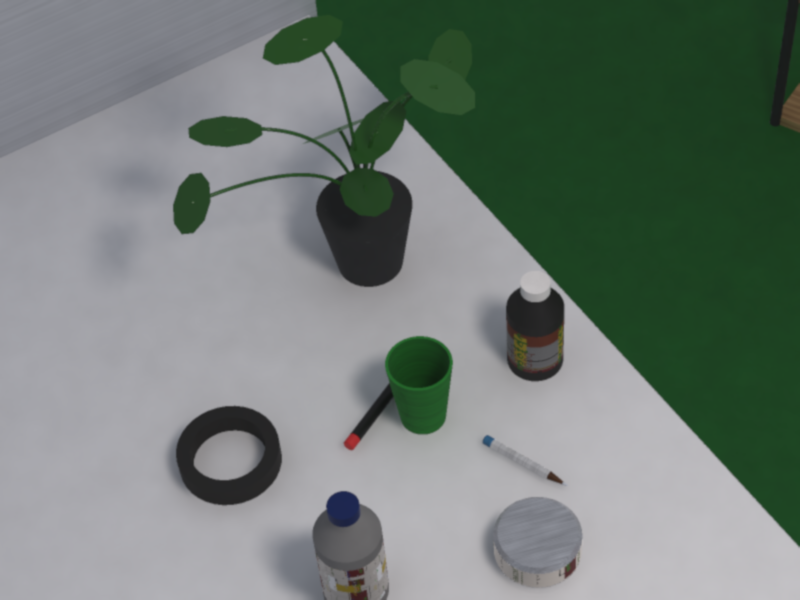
- dist the bottle @ (350, 550) to the spot at pixel (549, 518)? In m, please.
- Around 0.21 m.
- How far back from the lens is the bottle @ (350, 550)? In m, please.
- Somewhere near 1.57 m.
- I want to know how far the marker @ (369, 418) is from the pencil @ (521, 459). In m, please.
- roughly 0.16 m
- Of the marker @ (369, 418) and the spot at pixel (715, 70), which sits deeper in the scene?
- The spot at pixel (715, 70) is more distant.
- the depth at the pencil @ (521, 459)? In m, please.
- Its depth is about 1.74 m.
- What's the depth of the spot at pixel (42, 243) in this frame? In m, please.
- About 1.98 m.
